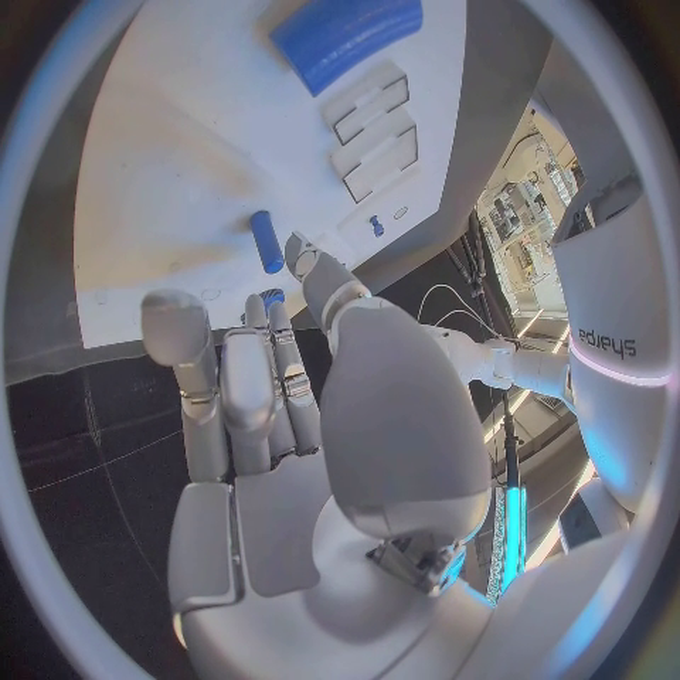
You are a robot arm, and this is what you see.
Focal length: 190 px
Depth comparison between point (193, 163) and point (455, 346): which is farther?
Answer:
point (455, 346)
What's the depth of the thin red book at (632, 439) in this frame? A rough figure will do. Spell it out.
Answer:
not in this picture
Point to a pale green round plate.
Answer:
no pale green round plate visible
